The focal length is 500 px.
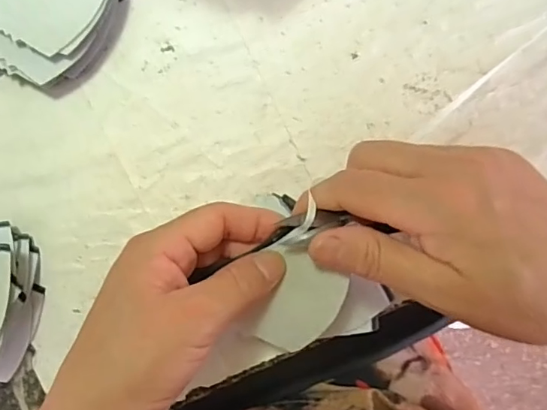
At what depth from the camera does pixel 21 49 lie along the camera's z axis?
29.1 centimetres

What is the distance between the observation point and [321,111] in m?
0.32

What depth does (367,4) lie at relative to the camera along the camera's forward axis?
32.4cm

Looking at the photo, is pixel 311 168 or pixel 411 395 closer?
pixel 311 168

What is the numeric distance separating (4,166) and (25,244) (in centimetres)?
5.7

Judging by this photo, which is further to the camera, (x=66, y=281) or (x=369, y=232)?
(x=66, y=281)

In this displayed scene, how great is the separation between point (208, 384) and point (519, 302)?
0.600 feet

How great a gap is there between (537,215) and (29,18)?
28.8 cm

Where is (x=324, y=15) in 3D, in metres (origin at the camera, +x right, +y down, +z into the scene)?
(0.030, -0.119, 0.324)

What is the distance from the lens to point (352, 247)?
0.24 m

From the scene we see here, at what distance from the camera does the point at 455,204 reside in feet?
0.73

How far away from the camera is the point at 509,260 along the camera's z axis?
0.718 ft

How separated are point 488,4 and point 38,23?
10.76 inches

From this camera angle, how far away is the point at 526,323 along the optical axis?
0.23m

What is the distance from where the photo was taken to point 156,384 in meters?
0.21

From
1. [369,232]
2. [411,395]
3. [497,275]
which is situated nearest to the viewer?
[497,275]

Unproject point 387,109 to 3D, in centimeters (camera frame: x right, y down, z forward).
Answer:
(6.7, -5.9, 32.5)

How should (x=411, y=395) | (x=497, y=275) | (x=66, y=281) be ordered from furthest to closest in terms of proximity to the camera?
1. (x=411, y=395)
2. (x=66, y=281)
3. (x=497, y=275)

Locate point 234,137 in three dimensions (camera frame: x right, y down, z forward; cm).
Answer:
(-2.6, -4.3, 32.1)

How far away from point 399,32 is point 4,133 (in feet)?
0.87

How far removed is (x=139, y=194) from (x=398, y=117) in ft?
0.55

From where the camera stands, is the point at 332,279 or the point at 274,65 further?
the point at 274,65

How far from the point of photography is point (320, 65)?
322 millimetres
